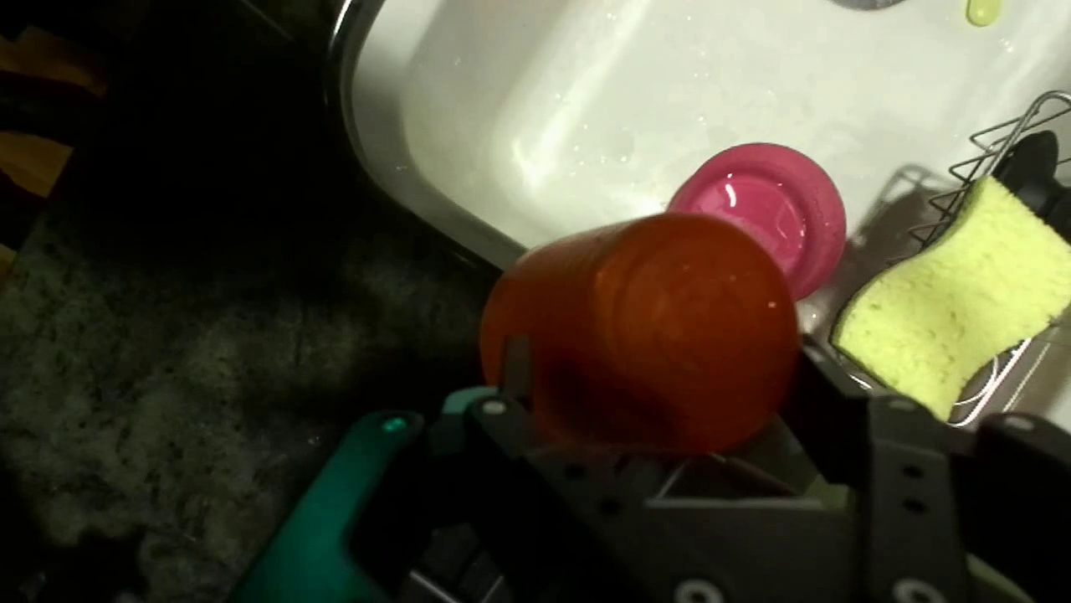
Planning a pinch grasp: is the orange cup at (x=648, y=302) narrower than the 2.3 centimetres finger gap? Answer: nope
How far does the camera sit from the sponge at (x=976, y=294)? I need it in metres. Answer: 0.316
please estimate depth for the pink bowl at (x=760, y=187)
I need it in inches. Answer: 18.8
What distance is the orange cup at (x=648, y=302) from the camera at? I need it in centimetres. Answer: 13.6
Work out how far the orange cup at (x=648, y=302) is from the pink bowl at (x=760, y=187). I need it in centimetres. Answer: 38.2
